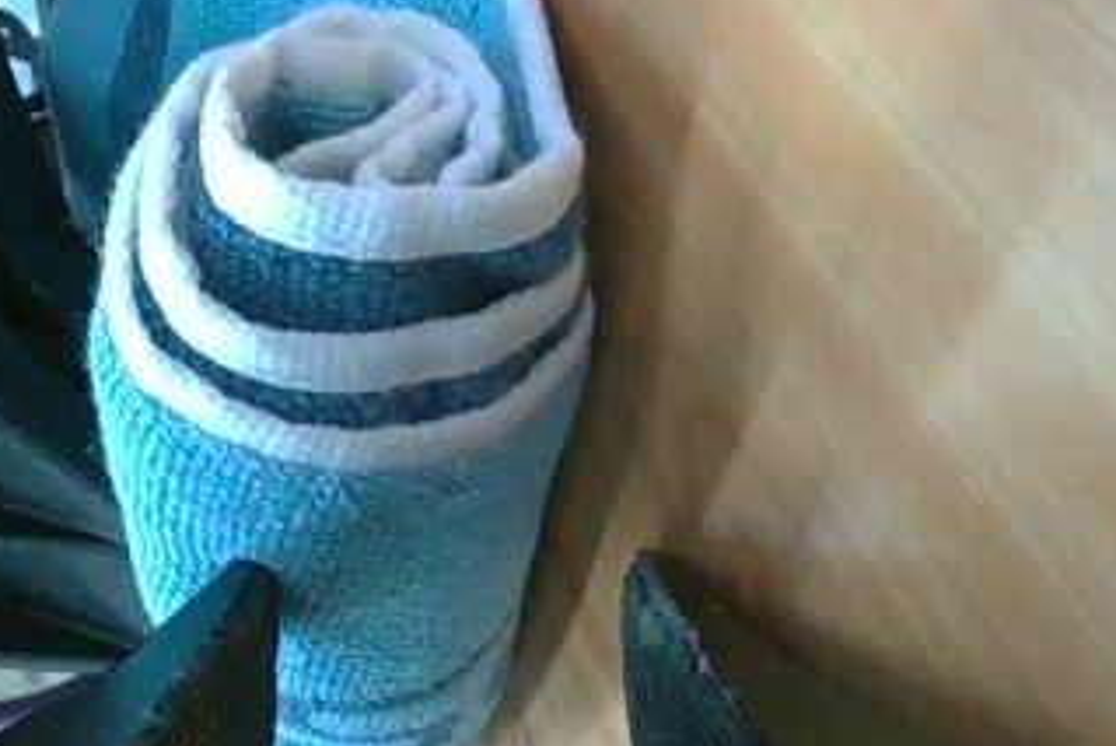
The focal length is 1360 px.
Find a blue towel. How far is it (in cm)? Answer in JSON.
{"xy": [306, 89], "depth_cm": 13.8}
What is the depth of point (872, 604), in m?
0.11
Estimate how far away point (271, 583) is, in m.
0.14
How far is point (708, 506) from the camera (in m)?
0.13
